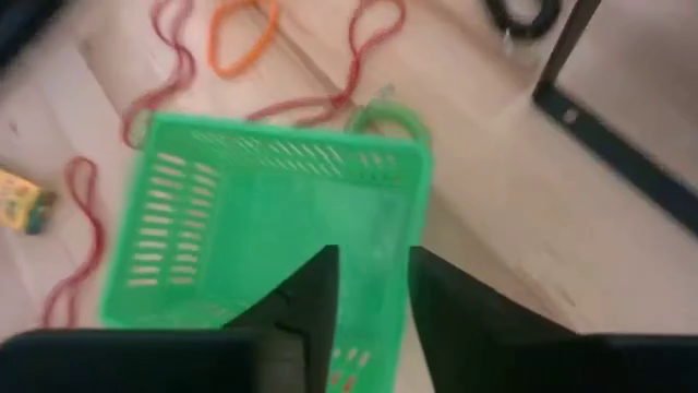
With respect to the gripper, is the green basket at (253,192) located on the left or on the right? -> left
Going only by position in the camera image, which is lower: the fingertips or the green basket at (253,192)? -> the fingertips
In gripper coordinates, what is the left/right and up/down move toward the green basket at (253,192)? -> 7.1 centimetres left, 2.1 centimetres down
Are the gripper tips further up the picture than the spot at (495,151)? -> no
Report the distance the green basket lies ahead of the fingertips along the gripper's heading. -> ~12.0 centimetres
